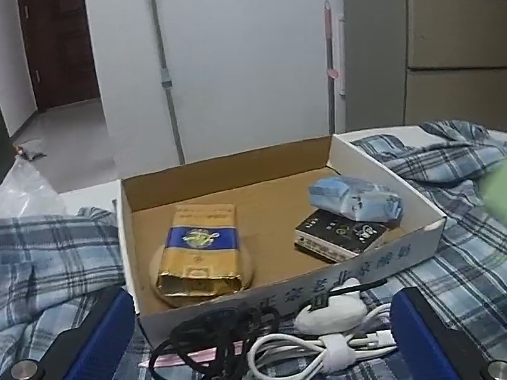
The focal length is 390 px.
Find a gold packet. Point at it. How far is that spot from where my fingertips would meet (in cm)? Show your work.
Where the fingertips would meet: pixel (262, 287), depth ≈ 13.1 cm
Gold packet: pixel (201, 257), depth ≈ 26.1 cm
Forward = object depth − fingertip depth = 26.1 − 13.1 = 13.0 cm
Right of the fingertips ≈ -4.2 cm
Down from the fingertips ≈ 1.4 cm
Distance = √(forward² + right² + down²) = √(13.0² + (-4.2)² + 1.4²) = 13.7 cm
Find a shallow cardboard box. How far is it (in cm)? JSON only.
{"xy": [268, 181], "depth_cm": 41.9}
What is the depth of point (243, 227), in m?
0.351
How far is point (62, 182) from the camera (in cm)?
221.2
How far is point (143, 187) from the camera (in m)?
0.368
